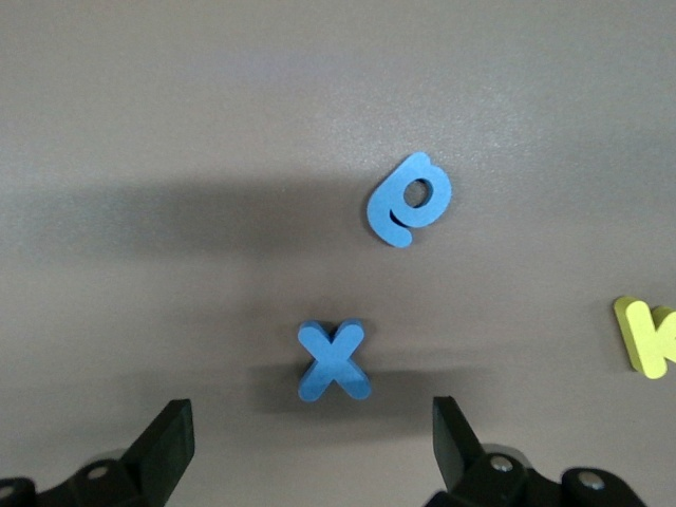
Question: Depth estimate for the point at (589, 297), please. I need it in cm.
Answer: 16.1

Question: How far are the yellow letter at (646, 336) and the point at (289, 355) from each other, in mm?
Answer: 139

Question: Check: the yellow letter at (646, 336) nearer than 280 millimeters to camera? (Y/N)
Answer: Y

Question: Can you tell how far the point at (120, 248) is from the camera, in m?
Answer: 0.161

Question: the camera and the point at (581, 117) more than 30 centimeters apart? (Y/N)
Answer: N

